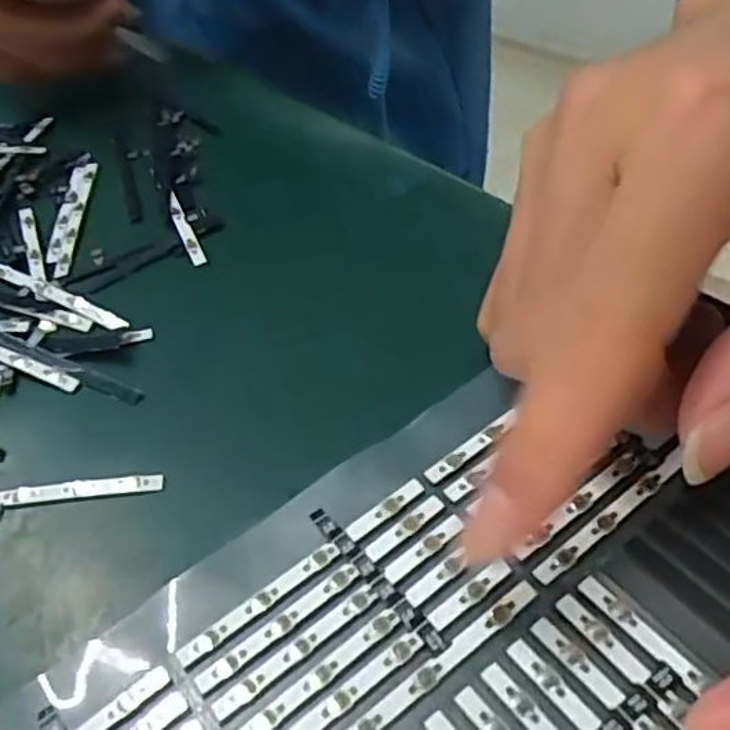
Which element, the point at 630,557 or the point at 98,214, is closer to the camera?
the point at 630,557

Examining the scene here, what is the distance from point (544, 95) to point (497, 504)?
1.601 meters

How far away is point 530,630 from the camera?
5.79 inches

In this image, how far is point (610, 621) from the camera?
146mm

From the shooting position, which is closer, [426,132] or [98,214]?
[98,214]

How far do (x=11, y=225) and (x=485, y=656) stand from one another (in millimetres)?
201

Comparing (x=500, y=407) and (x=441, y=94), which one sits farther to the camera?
(x=441, y=94)

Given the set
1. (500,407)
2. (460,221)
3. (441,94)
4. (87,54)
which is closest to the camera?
(500,407)

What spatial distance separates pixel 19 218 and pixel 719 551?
0.225 metres

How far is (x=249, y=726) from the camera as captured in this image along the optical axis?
0.139 meters

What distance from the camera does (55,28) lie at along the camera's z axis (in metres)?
0.286

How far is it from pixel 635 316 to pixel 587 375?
0.013 metres

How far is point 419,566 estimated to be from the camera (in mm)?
157

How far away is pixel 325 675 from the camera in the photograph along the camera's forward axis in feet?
0.472

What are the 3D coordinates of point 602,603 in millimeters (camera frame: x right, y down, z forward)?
(46, 46, 149)

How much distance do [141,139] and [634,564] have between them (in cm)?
22.5

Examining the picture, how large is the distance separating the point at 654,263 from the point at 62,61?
0.844 feet

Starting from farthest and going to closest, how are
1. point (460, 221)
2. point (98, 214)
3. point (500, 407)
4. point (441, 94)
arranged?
point (441, 94)
point (98, 214)
point (460, 221)
point (500, 407)

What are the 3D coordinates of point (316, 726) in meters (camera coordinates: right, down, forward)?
(-0.009, 0.064, 0.138)

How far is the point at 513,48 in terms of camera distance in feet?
4.858

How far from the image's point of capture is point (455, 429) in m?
0.182

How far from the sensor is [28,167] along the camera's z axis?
275 mm

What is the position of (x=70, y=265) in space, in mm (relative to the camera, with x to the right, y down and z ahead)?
(-92, -31, 243)
